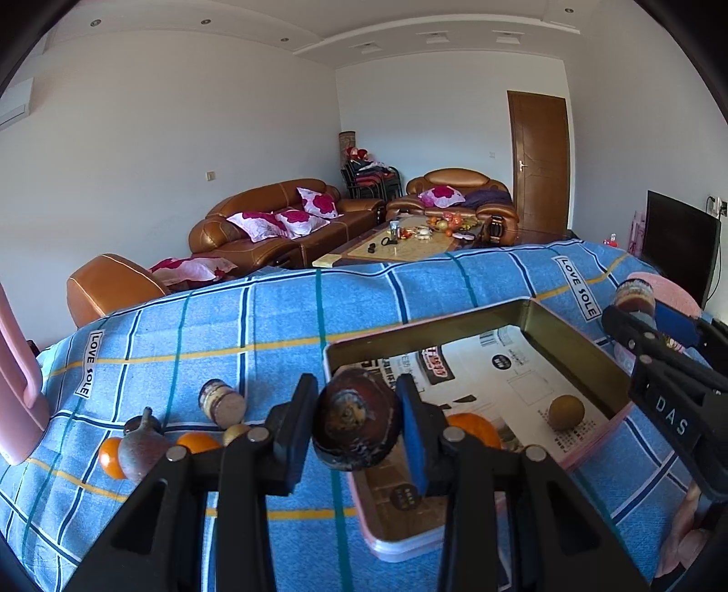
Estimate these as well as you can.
[request] What is the depth value of the purplish stemmed fruit at (141, 449)? Reply in plain English.
[reply] The z-distance from the camera to the purplish stemmed fruit at (141, 449) is 127 mm.
[request] Compare the dark round fruit at (357, 419) with the spot at (207, 94): which one is closer to the camera? Reply in plain English.
[reply] In the depth comparison of the dark round fruit at (357, 419) and the spot at (207, 94), the closer one is the dark round fruit at (357, 419).
[request] What's the camera depth reading for the blue checked cloth at (273, 319)? Reply in plain English.
[reply] Seen from the camera, the blue checked cloth at (273, 319) lies at a depth of 263 mm.
[request] Give me the depth of the spot at (300, 515). Reply in plain English.
[reply] Measured from the camera, the spot at (300, 515) is 131 mm away.
[request] Can you tell how far the spot at (174, 245) is from the camera? Reply in plain English.
[reply] The z-distance from the camera to the spot at (174, 245) is 1960 mm.
[request] how far is it the spot at (560, 251) to the purplish stemmed fruit at (141, 449)
Reply in plain English.
[reply] Straight-line distance, the spot at (560, 251) to the purplish stemmed fruit at (141, 449): 485 mm.
